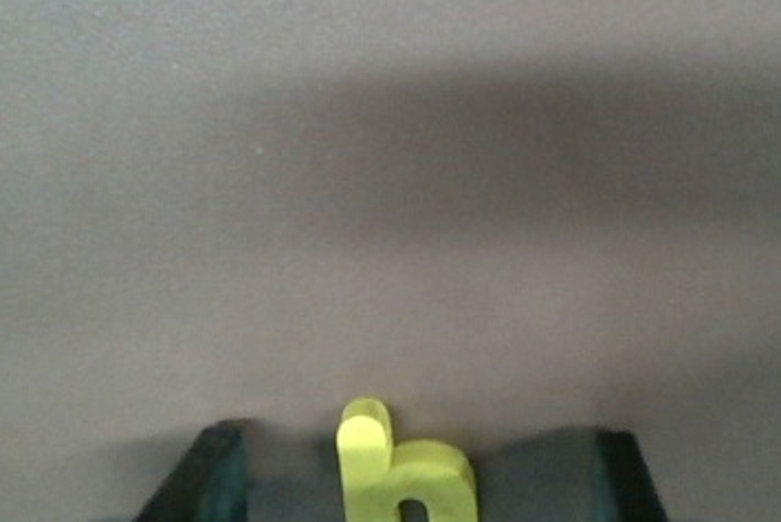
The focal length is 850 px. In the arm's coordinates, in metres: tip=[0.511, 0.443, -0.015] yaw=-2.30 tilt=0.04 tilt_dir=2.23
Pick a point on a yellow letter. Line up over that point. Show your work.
Yellow letter: at (423, 470)
Spot straight below the gripper: (424, 470)
Gap right in the image ≈ 0.000 m
Gap up in the image ≈ 0.008 m
Image right, in the arm's axes = (cos(yaw), sin(yaw)) = (cos(-2.30), sin(-2.30)) = (-0.666, -0.746)
Image up, in the arm's axes = (-sin(yaw), cos(yaw)) = (0.746, -0.666)
Move = gap right × image right + gap up × image up = 0.000 × (-0.666, -0.746) + 0.008 × (0.746, -0.666) = (0.006, -0.005) m
New position = tip + move = (0.511, 0.443) + (0.006, -0.005) = (0.517, 0.438) m
Distance to move = √(0.006² + (-0.005)²) = 0.008 m
Lined up to begin with (within 0.02 m)? 0.008 < 0.02, so yes
